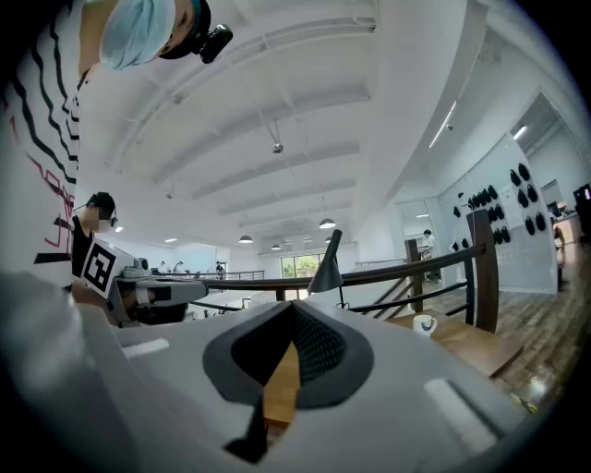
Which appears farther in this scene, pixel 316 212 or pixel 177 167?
pixel 316 212

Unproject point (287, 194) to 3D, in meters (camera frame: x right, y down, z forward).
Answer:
(-0.169, -1.497, 5.277)

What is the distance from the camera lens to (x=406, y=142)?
4.268 ft

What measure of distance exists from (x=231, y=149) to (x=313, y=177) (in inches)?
104.10

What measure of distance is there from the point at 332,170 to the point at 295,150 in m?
1.46

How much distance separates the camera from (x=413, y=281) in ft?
6.17

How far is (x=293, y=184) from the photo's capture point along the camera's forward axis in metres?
4.67

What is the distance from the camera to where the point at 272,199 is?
539.3 cm

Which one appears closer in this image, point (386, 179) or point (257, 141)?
point (386, 179)

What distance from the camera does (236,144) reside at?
2.87 m

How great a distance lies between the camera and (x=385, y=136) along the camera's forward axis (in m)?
1.80

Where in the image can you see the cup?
(424,323)

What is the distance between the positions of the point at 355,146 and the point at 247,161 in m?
2.91

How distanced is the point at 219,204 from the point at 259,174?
8.781 ft

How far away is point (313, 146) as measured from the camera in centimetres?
317.8

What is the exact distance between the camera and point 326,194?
17.089 feet

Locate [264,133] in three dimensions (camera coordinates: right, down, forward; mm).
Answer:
(-606, -2208, 2683)

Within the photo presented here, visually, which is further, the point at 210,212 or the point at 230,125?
the point at 210,212

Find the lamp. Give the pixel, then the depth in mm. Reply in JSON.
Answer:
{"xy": [325, 268], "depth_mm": 584}
